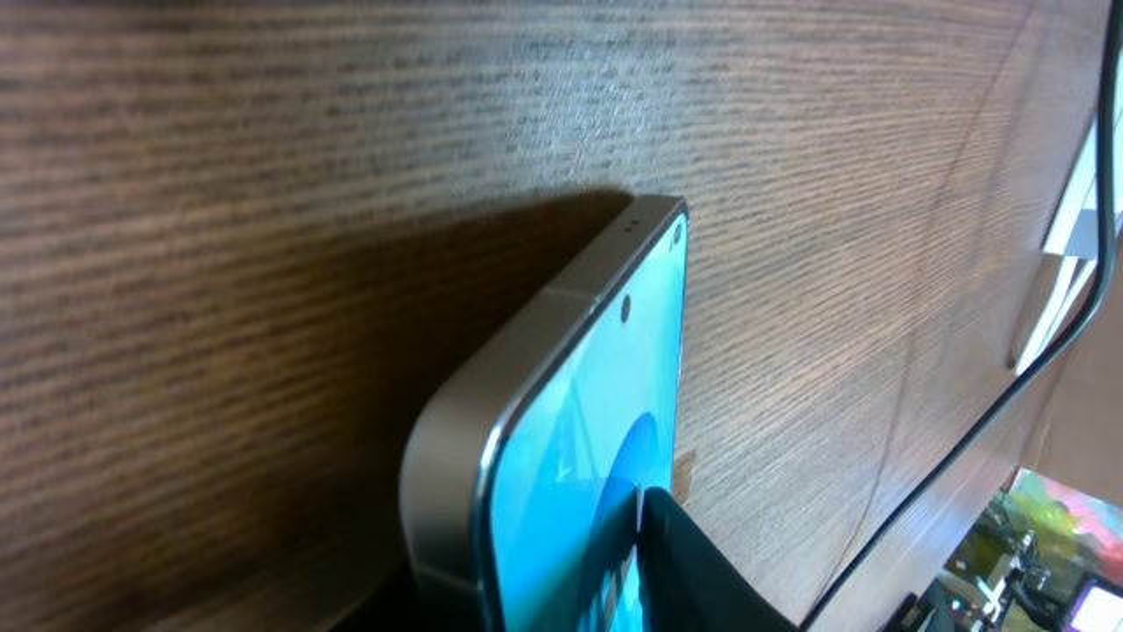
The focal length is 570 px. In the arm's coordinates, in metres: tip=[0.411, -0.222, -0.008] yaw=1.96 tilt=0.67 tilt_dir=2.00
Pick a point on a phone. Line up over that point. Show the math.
Phone: at (539, 448)
Spot straight below the gripper: (557, 518)
Gap right in the image ≈ -0.016 m
Gap up in the image ≈ 0.034 m
Image right, in the arm's axes = (cos(yaw), sin(yaw)) = (cos(1.96), sin(1.96)) = (-0.379, 0.925)
Image up, in the arm's axes = (-sin(yaw), cos(yaw)) = (-0.925, -0.379)
Move = gap right × image right + gap up × image up = -0.016 × (-0.379, 0.925) + 0.034 × (-0.925, -0.379) = (-0.025, -0.028) m
New position = tip + move = (0.411, -0.222) + (-0.025, -0.028) = (0.386, -0.250) m
Length of the move = √((-0.025)² + (-0.028)²) = 0.038 m
Already lined up (within 0.02 m)? 0.038 ≥ 0.02, so no
